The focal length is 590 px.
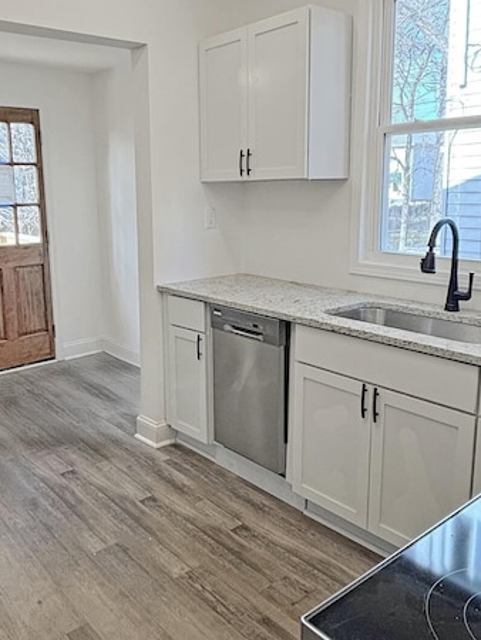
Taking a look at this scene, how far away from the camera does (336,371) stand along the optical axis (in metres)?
2.46

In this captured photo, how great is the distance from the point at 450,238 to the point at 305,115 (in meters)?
0.87

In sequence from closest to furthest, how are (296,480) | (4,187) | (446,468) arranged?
1. (446,468)
2. (296,480)
3. (4,187)

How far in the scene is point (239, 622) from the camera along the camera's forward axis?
83.3 inches

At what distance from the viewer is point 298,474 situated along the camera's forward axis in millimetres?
2723

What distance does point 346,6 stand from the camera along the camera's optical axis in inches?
112

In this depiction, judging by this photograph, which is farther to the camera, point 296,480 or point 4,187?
point 4,187

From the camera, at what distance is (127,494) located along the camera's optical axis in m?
2.92

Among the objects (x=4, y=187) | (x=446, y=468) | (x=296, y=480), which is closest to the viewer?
(x=446, y=468)

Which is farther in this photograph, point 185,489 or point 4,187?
point 4,187

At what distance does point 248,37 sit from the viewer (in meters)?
2.91

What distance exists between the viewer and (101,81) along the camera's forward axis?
4.71 metres

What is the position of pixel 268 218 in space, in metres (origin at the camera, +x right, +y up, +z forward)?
(0.15, 0.61, 3.46)

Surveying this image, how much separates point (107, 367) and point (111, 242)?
1.08 metres

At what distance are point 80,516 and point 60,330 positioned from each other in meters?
2.62

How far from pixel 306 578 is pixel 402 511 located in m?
0.44

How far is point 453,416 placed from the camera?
83.1 inches

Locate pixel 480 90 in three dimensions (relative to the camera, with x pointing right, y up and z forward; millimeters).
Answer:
(1012, 985, 2541)

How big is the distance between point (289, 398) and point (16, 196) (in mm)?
3114

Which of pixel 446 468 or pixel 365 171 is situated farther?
pixel 365 171

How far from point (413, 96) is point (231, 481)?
208 cm

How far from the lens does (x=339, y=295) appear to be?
3.05m

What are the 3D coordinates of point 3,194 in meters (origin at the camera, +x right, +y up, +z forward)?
(-1.91, 1.02, 4.54)
